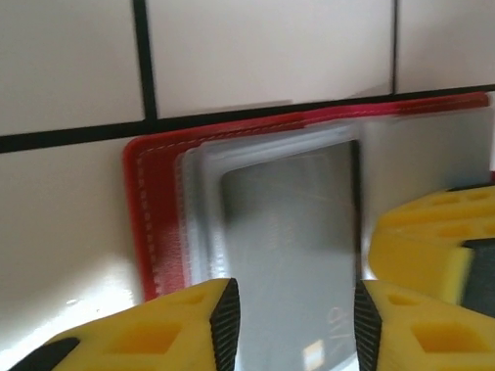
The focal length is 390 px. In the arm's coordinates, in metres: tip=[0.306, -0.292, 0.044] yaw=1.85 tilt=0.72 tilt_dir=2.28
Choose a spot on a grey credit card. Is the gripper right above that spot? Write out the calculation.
Grey credit card: pixel (293, 243)
Going straight down, the gripper lands at: (239, 257)
Offset right in the picture: about 0.021 m
Offset up in the picture: about -0.001 m
Picture right, in the arm's axes = (cos(yaw), sin(yaw)) = (cos(1.85), sin(1.85)) = (-0.276, 0.961)
Picture up, in the arm's axes = (-sin(yaw), cos(yaw)) = (-0.961, -0.276)
Move = offset right * picture right + offset up * picture up = 0.021 * (-0.276, 0.961) + (-0.001) * (-0.961, -0.276) = (-0.005, 0.020) m
Goal = tip + move = (0.306, -0.292) + (-0.005, 0.020) = (0.301, -0.272) m
Length of the move = sqrt((-0.005)^2 + 0.020^2) = 0.021 m
Lined up (within 0.02 m)? 0.021 >= 0.02, so no
